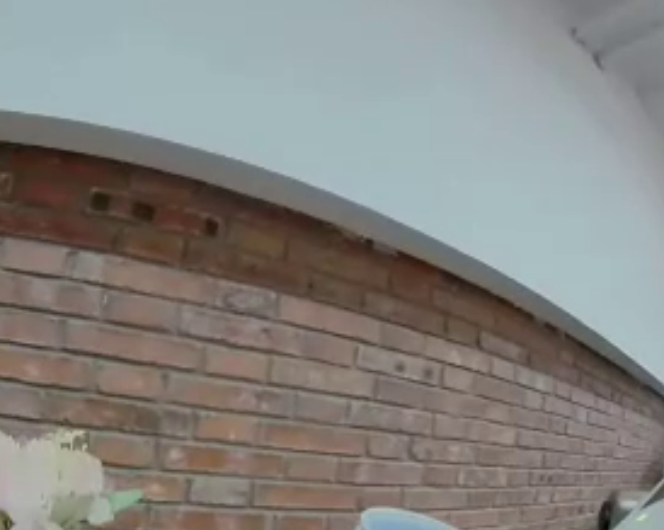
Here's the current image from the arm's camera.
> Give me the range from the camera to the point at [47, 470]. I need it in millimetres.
That's 172 millimetres.
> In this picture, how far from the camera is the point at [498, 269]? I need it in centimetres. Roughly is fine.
I'd say 81 centimetres.
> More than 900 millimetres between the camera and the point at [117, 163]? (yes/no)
no
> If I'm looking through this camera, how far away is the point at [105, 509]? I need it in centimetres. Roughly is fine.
Roughly 19 centimetres from the viewpoint.
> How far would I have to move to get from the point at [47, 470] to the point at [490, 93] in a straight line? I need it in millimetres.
Roughly 1152 millimetres.
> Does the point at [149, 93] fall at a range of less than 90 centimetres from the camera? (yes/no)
yes
